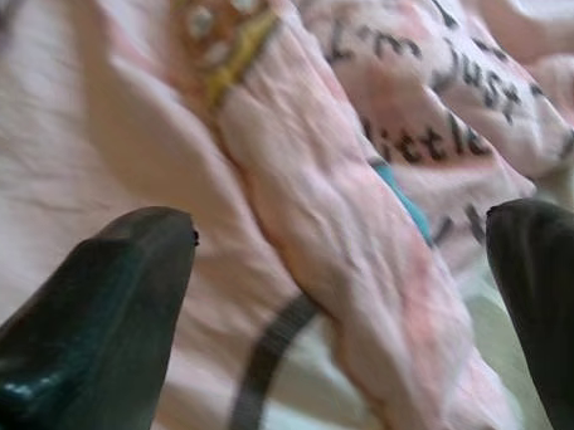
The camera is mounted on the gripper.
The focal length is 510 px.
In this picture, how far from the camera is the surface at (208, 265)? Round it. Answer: It's about 17 cm away.
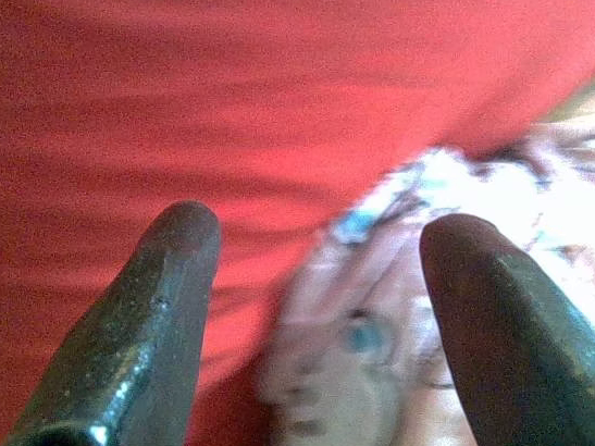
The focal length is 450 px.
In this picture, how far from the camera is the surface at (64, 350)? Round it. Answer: It's about 6 cm away.
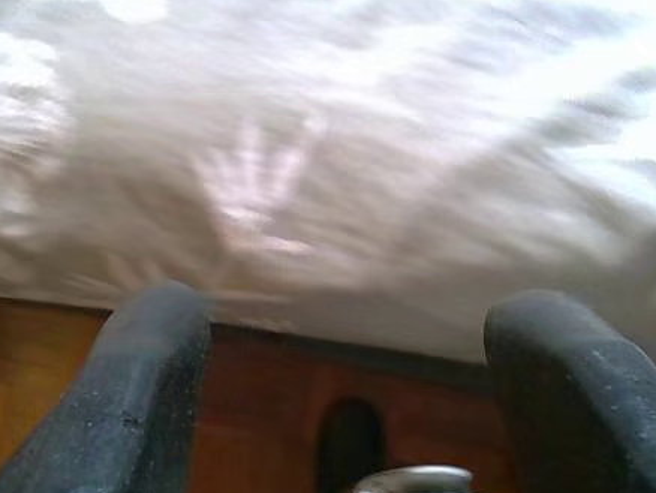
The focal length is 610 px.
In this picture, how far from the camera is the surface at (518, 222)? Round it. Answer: It's about 26 cm away.
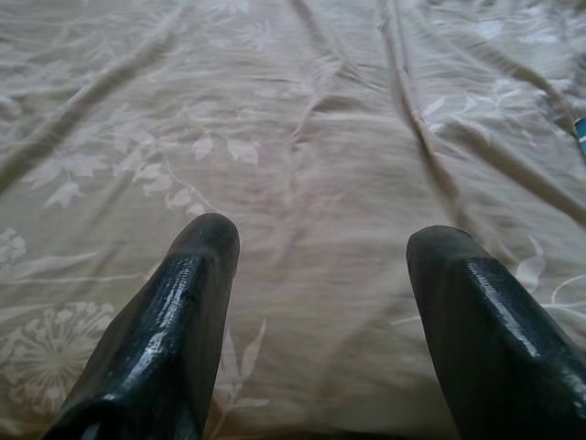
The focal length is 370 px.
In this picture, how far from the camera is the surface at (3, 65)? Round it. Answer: It's about 44 cm away.
